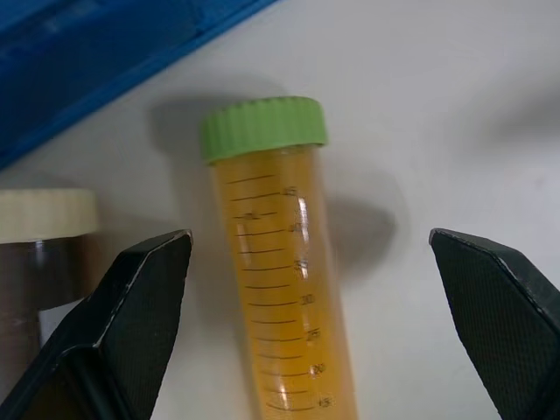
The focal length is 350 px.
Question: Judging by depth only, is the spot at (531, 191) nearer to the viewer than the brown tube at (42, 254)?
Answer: nope

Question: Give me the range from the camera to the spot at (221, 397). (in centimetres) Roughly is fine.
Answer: 11 centimetres

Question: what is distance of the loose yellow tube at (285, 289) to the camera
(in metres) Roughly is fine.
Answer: 0.09 metres

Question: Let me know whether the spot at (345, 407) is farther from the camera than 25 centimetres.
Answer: nope

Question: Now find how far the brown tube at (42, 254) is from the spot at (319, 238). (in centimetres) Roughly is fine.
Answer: 8 centimetres

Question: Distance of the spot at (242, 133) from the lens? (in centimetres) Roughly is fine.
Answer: 9 centimetres

